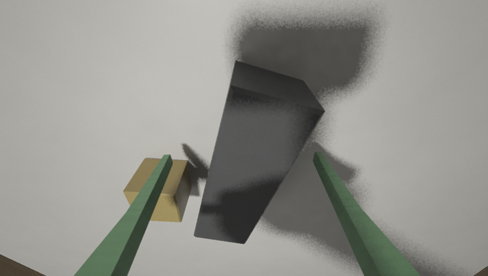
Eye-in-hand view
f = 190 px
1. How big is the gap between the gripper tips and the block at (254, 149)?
31 mm
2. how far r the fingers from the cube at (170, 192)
47 mm
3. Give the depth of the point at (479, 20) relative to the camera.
81 mm
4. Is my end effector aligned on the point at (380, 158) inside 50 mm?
nope
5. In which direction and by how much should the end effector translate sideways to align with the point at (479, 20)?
103 mm right
